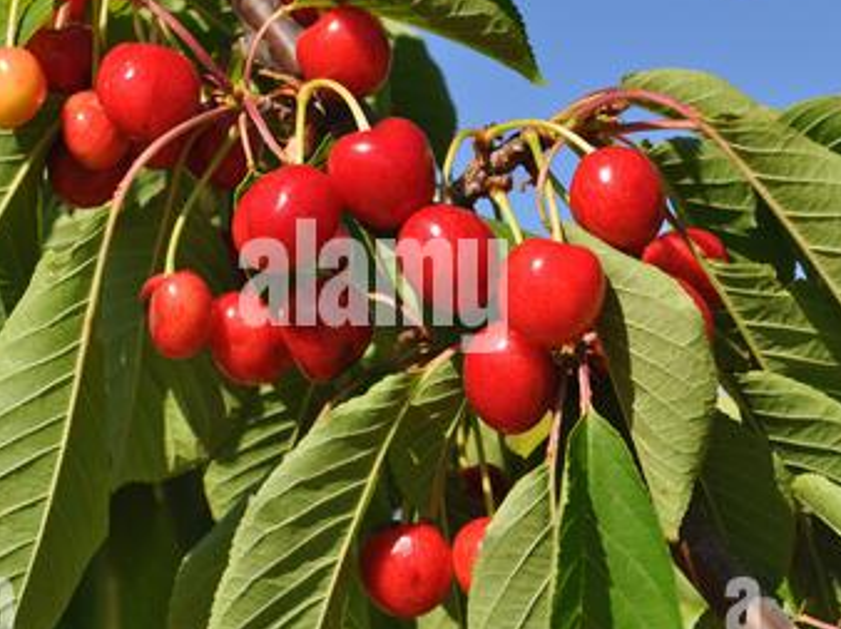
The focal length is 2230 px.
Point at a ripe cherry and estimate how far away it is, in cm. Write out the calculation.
Position in the image: (384, 172)
Edges: (354, 215), (416, 128)
Size in pixels = √((416 - 354)² + (215 - 128)²) = 107 px
Actual size ≈ 2.2 cm
Depth = focal length × actual size / size in pixels = 2230 × 2.2 / 107 = 45.9 cm
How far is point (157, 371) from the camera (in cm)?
56.1
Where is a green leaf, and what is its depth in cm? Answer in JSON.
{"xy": [26, 453], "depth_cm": 49.7}
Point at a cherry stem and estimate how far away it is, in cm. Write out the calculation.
Position in the image: (548, 182)
Edges: (533, 133), (561, 242)
Size in pixels = √((561 - 533)² + (242 - 133)²) = 113 px
Actual size ≈ 2.4 cm
Depth = focal length × actual size / size in pixels = 2230 × 2.4 / 113 = 47.4 cm
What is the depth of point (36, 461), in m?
0.499
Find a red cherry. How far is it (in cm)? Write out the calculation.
Position in the image: (449, 257)
Edges: (424, 210), (478, 307)
Size in pixels = √((478 - 424)² + (307 - 210)²) = 111 px
Actual size ≈ 2.2 cm
Depth = focal length × actual size / size in pixels = 2230 × 2.2 / 111 = 44.2 cm
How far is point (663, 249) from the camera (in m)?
0.501
